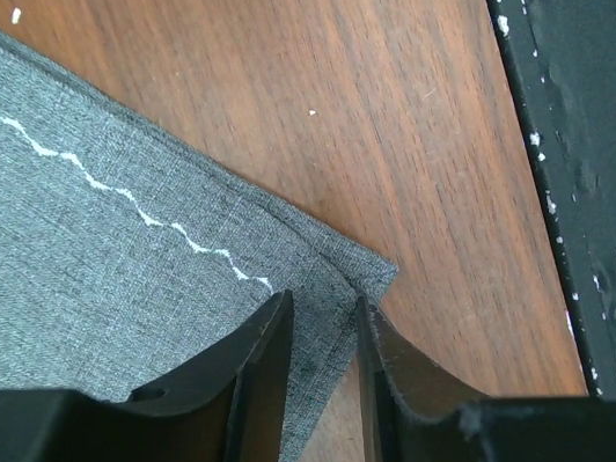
Operator: What is the distance that the fingertips are from the dark grey napkin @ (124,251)?
Robot: 0.078 meters
